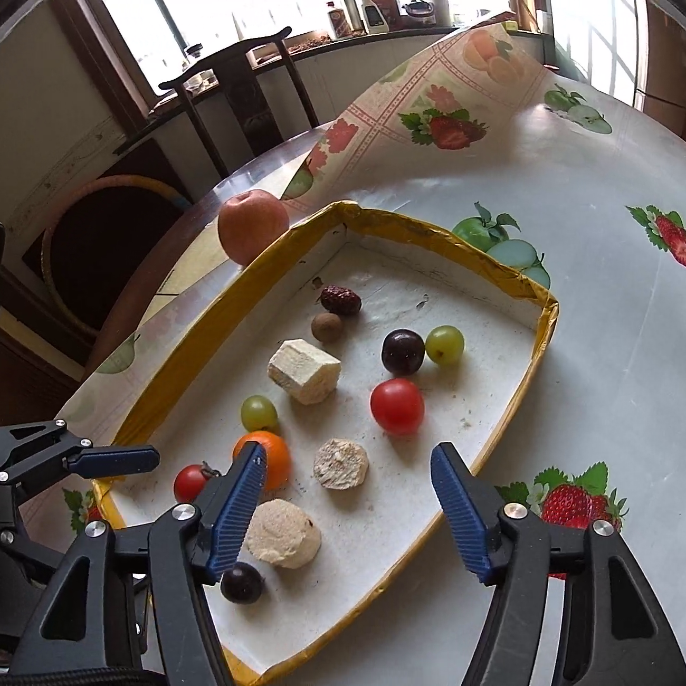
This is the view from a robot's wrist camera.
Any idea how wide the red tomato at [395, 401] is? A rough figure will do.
0.03 m

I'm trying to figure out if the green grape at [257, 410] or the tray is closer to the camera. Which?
the green grape

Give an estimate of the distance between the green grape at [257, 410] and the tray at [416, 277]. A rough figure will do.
0.15 m

